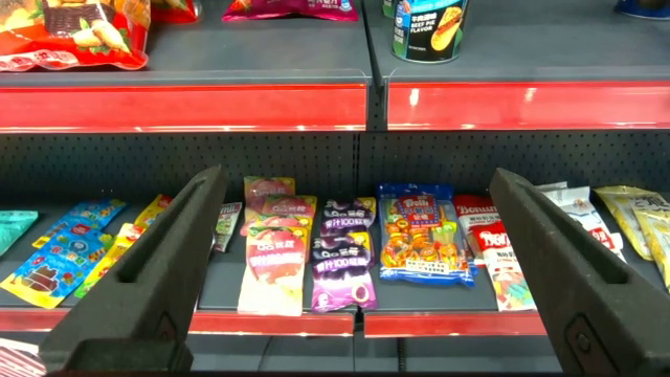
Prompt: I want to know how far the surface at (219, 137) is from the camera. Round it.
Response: 68 cm

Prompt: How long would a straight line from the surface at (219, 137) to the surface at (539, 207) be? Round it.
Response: 66 cm

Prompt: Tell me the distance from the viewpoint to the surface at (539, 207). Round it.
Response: 10 cm

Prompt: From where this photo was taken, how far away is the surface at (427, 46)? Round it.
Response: 31 cm

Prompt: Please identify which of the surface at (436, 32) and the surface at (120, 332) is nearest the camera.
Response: the surface at (120, 332)

